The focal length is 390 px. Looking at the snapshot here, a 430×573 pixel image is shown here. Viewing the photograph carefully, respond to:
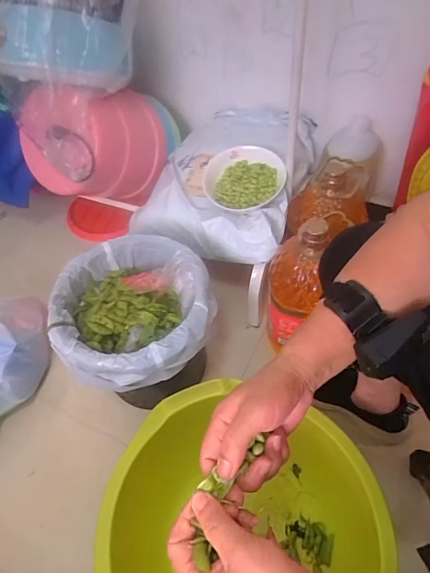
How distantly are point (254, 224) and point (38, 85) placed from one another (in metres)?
0.52

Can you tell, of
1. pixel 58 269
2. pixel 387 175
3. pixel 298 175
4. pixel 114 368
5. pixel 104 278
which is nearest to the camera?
pixel 114 368

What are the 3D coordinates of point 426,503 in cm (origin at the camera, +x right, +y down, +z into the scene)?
(38.6, 39.7, 71.2)

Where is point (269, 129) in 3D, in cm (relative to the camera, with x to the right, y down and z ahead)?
(14.6, -42.2, 105.0)

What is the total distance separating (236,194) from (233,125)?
0.32 metres

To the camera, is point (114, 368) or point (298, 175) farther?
point (298, 175)

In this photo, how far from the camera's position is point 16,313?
2.959 feet

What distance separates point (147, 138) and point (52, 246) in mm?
518

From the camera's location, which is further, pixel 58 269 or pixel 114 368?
pixel 58 269

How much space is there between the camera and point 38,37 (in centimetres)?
74.2

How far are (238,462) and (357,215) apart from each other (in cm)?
67.5

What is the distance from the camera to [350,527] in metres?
0.66

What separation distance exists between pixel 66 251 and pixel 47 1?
709 millimetres

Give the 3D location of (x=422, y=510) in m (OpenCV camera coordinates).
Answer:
(0.375, 0.406, 0.706)

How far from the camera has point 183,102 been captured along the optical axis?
123.4 cm

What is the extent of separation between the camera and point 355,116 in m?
1.00

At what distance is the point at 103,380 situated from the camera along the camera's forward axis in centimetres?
62.8

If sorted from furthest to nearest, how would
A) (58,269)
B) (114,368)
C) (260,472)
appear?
(58,269)
(114,368)
(260,472)

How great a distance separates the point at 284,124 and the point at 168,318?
25.58 inches

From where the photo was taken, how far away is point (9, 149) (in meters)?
0.99

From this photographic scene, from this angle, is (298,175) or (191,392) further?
(298,175)

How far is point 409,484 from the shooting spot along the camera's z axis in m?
0.73

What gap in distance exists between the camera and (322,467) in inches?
28.26
